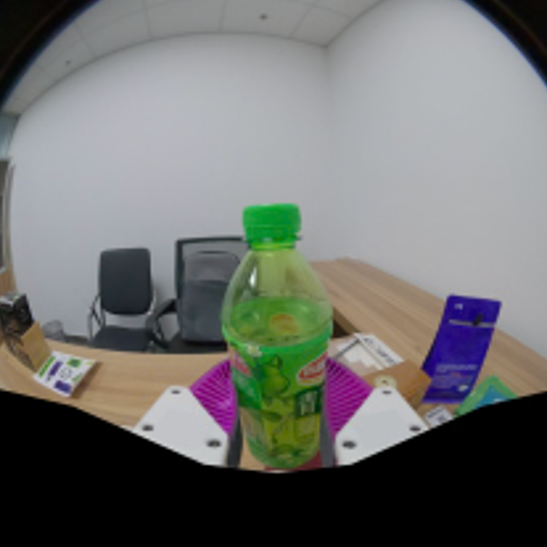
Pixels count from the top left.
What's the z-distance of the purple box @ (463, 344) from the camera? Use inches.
Somewhere near 9.9 inches.

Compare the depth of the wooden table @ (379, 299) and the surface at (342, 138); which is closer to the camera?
Pretty sure it's the wooden table @ (379, 299).

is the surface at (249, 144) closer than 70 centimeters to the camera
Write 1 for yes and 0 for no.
0

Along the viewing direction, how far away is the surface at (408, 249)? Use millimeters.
930 millimeters from the camera.

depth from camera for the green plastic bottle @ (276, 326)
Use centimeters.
The camera is 9.0 centimeters from the green plastic bottle @ (276, 326).

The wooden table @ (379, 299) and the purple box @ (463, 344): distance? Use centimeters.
Approximately 49.5 centimeters.

